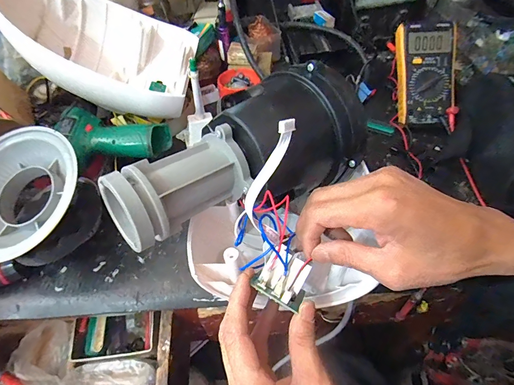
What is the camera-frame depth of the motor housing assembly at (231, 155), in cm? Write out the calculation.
Edges: (103, 203), (363, 107)
Physical size across the line of sight ≈ 26.0 cm
Apparent size = √((363 - 103)² + (203 - 107)²) = 277 px
Focal length ≈ 320 px
Depth = focal length × physical size / apparent size = 320 × 26.0 / 277 = 30.0 cm
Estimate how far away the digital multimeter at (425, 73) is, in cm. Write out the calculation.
Edges: (425, 21), (425, 124)
Physical size across the line of sight ≈ 16.4 cm
Apparent size = 124 - 21 = 103 px
Depth = focal length × physical size / apparent size = 320 × 16.4 / 103 = 51.0 cm
